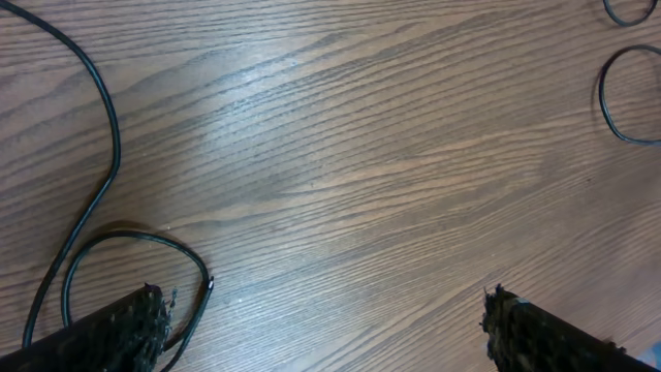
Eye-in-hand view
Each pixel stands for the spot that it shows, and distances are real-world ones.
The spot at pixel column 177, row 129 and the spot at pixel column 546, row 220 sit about 42.5 centimetres from each other.
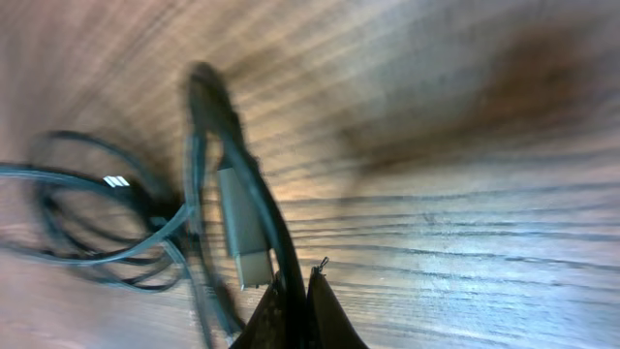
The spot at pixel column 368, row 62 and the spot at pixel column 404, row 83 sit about 1.3 centimetres from each other.
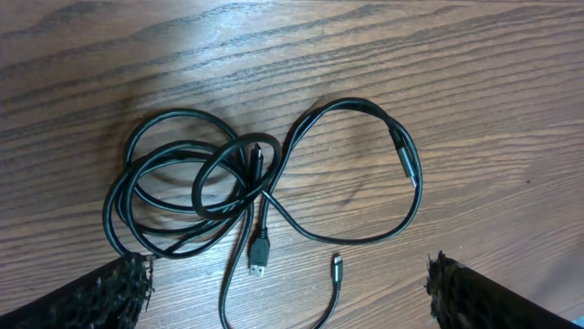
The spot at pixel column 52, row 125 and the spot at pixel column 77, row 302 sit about 15.2 centimetres from each other.
